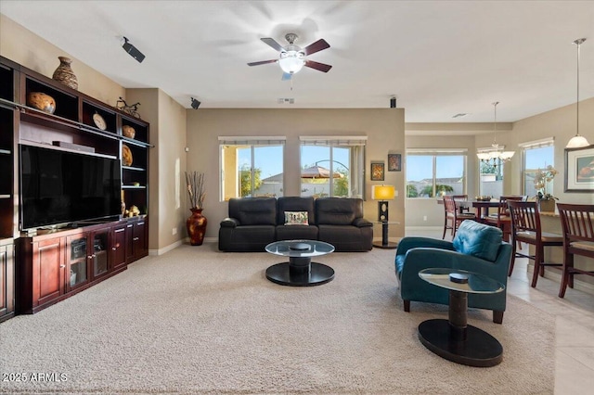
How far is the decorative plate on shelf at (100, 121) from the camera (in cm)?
368.9
